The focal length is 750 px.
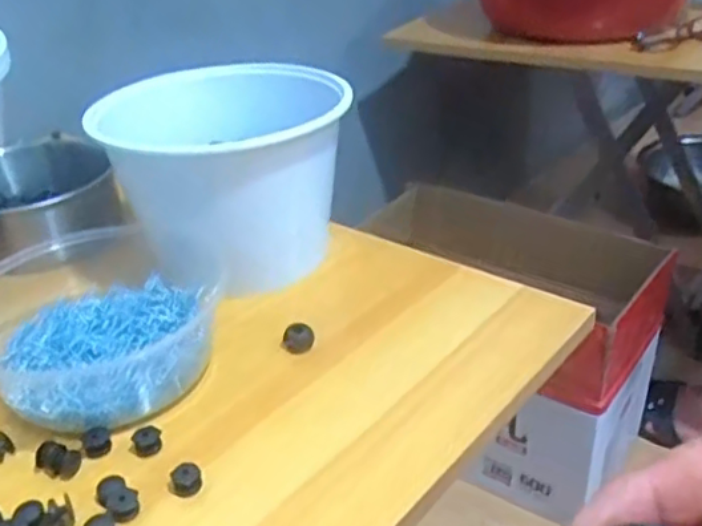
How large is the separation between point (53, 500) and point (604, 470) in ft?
2.687

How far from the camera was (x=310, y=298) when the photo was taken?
489mm

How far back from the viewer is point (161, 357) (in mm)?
407

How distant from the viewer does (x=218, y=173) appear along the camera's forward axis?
16.99 inches

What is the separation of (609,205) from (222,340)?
1.175m

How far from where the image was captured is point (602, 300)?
3.408 feet

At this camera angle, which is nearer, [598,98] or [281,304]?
[281,304]

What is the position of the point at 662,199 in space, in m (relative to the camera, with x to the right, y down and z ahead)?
(0.611, -0.124, 1.467)

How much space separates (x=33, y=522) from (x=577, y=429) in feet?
2.347

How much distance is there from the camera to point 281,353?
441mm

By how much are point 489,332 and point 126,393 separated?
8.23 inches

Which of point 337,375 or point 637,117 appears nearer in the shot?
point 337,375

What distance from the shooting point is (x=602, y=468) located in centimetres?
98.7

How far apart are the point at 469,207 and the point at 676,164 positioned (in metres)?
0.846

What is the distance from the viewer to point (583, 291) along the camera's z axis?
1.039 metres

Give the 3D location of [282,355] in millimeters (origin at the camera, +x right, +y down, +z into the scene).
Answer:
(-40, 54, 440)

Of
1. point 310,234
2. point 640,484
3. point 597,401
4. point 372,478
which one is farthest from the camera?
point 597,401

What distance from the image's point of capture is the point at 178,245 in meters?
0.466

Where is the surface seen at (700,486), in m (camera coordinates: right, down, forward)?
(0.083, 0.053, 0.179)

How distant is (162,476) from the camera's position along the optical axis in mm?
357

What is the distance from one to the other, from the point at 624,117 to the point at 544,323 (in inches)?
33.06

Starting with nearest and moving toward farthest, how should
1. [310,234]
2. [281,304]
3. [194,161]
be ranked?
[194,161] < [281,304] < [310,234]

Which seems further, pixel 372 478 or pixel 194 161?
pixel 194 161
